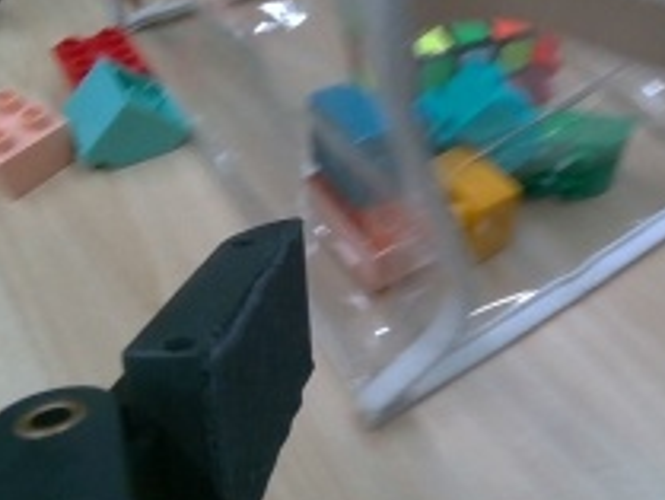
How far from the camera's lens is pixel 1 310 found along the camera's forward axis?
0.260m

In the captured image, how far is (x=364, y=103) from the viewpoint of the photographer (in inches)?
9.36

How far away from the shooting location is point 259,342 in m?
0.081

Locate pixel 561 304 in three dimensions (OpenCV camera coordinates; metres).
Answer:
(0.085, 0.020, 0.248)

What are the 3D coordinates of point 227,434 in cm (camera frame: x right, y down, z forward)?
(-1.0, 1.8, 7.3)

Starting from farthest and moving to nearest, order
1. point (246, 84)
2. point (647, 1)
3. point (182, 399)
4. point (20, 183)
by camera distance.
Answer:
point (246, 84), point (20, 183), point (647, 1), point (182, 399)

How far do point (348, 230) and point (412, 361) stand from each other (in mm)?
59

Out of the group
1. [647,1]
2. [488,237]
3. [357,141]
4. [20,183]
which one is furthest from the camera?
[20,183]

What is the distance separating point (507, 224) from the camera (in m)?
0.256

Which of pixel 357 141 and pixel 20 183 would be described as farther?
pixel 20 183

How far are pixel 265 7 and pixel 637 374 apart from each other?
26.4 centimetres

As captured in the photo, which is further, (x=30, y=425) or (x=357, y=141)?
(x=357, y=141)

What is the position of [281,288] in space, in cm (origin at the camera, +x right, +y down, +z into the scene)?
(-0.6, 0.5, 8.8)

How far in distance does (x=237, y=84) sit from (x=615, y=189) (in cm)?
18.1

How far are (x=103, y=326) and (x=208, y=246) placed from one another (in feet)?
0.149

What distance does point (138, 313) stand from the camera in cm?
25.8

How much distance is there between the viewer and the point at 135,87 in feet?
0.973

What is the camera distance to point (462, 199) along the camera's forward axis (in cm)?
24.5

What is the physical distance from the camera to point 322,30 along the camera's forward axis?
1.184 feet

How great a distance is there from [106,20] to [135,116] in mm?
108

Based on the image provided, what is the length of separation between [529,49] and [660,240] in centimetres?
9.5

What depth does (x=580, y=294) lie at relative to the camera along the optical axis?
251 mm

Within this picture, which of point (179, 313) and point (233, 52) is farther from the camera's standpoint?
point (233, 52)
